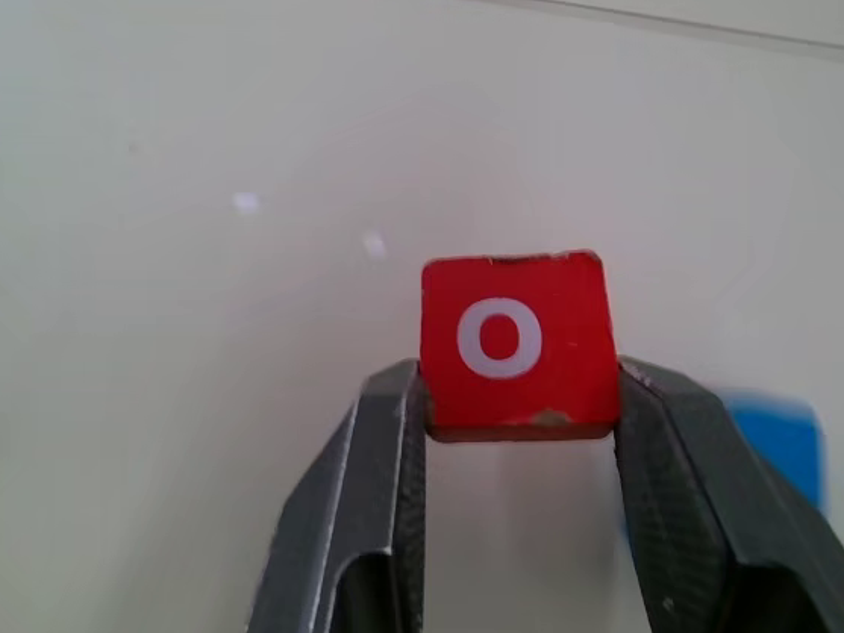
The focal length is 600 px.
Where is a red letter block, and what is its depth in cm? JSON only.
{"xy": [518, 364], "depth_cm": 9.6}
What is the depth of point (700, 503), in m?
0.062
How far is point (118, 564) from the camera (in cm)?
10.9
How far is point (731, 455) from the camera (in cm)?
6.6
